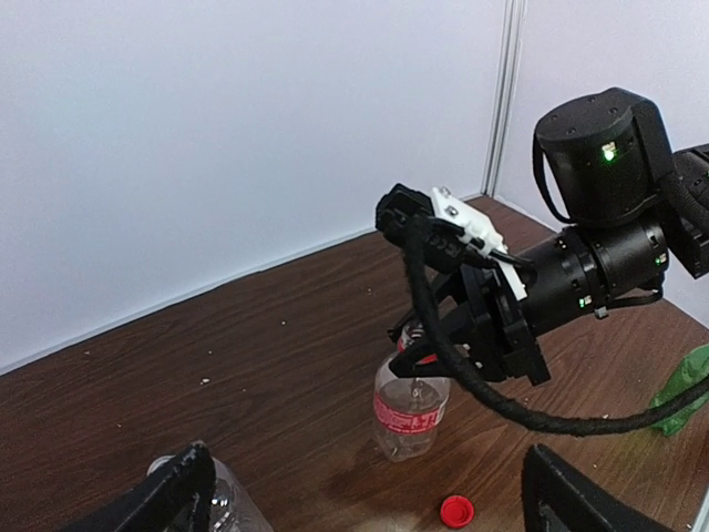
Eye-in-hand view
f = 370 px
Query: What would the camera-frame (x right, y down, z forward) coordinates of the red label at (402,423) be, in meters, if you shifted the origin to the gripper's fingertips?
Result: 0.030, 0.064, 0.189
